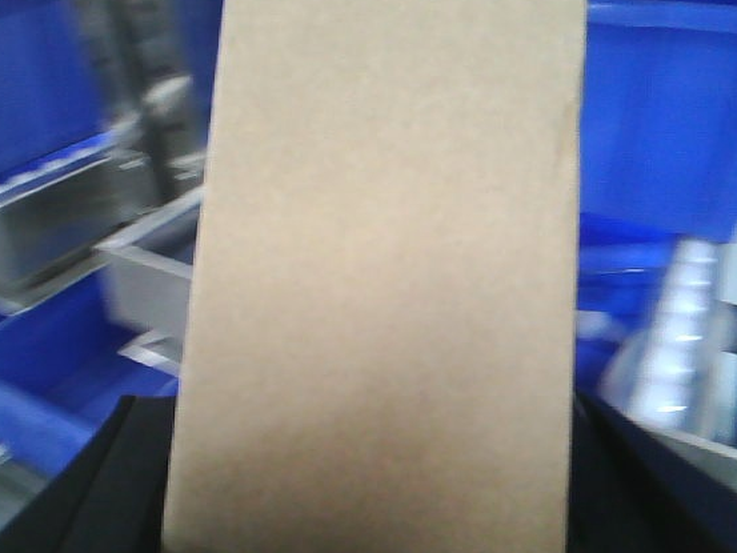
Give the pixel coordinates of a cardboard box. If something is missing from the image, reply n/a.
(385, 265)
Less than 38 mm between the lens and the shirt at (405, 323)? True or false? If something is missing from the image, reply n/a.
n/a
